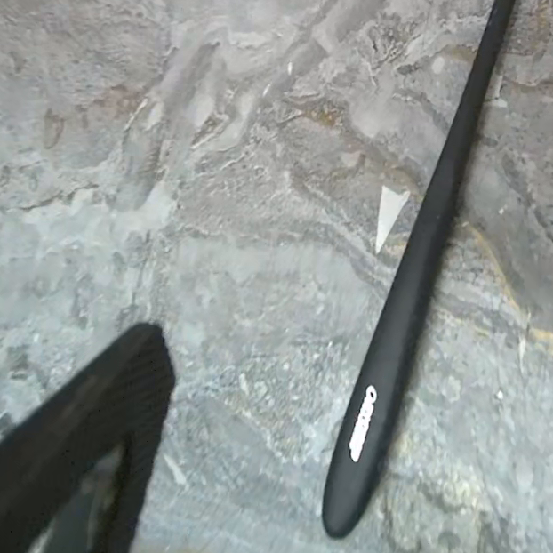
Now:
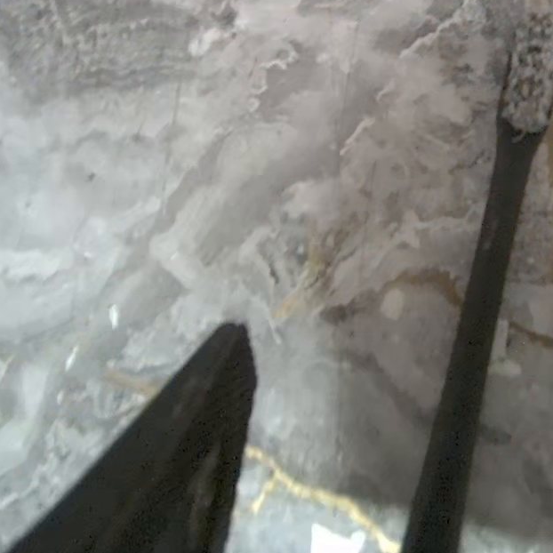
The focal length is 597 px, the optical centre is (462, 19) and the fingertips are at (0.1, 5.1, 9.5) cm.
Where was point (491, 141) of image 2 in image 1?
out of view
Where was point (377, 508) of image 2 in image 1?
[418, 179]
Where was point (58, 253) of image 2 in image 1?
[265, 34]
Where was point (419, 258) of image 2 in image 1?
[455, 39]
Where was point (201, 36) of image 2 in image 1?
out of view
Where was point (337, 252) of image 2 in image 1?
[410, 35]
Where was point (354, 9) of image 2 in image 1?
out of view
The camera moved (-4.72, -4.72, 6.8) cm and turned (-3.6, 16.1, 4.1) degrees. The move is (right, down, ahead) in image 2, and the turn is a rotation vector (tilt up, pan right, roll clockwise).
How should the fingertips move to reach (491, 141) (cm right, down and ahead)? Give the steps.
In image 1: out of view, so can't triangulate
Depth by eye ≈ 11.8 cm
Right of the camera = (x - centre x) × depth / focal length = (491 - 462) × 11.8 / 597 = 0.6 cm
Down from the camera = (y - centre y) × depth / focal length = (141 - 19) × 11.8 / 597 = 2.4 cm
Offset = (right, down, depth) - fingertips = (0.6, 2.4, 11.8) - (0.1, 5.1, 9.5) = (0.5, -2.7, 2.3) cm
Is that point where the fingertips would close? no
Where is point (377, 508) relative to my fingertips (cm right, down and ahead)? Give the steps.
In image 1: (418, 179)
Lens distortion: small
Corrected for the turn = (418, 179) rotated by (3.6, -16.1, -4.1) degrees = (254, 157)
Shift in y = 157 - 508 = -351 px
Pixels from centre = 157 - 19 = 138 px
Depth = (focal length × move down - pixels from centre × move ahead) / shift = (597 × (-4.72) - 138 × 6.8) / (-351) = (-2817.84 - 938.4) / (-351) = -3756.24 / (-351) = 10.7 cm
Right of the camera ≈ -1.5 cm
Down from the camera ≈ 8.2 cm
Offset = (right, down, depth) - fingertips = (-1.5, 8.2, 10.7) - (0.1, 5.1, 9.5) = (-1.6, 3.1, 1.2) cm
Is that point where the fingertips would close? no
